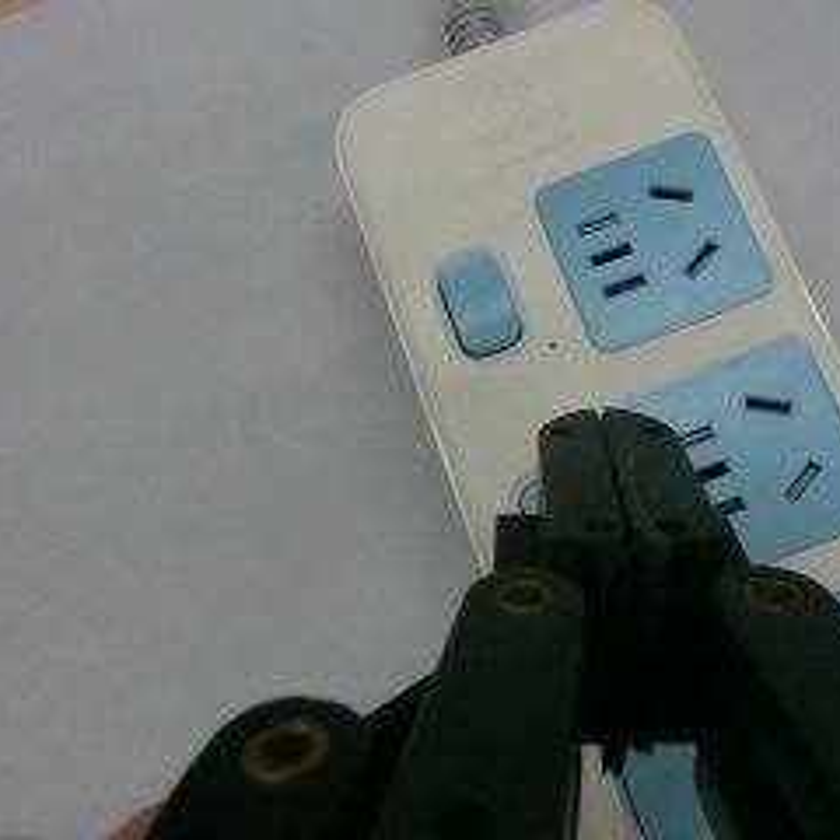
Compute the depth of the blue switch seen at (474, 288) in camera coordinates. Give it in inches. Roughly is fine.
approximately 5 inches
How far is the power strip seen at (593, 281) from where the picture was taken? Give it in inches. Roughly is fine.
approximately 5 inches
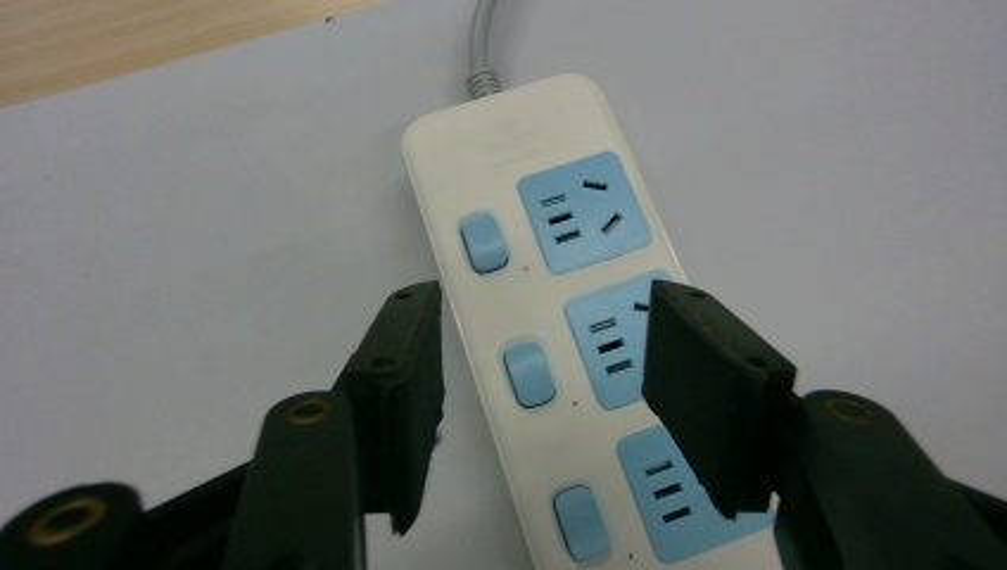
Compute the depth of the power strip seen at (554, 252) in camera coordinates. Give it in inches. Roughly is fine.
approximately 6 inches
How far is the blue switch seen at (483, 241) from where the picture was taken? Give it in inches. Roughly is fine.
approximately 6 inches
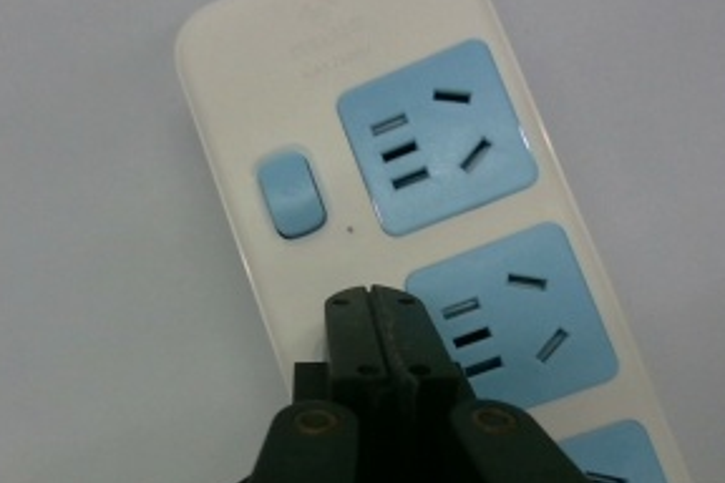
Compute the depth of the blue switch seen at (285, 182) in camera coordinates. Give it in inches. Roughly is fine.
approximately 5 inches
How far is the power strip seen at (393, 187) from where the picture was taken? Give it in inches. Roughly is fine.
approximately 5 inches
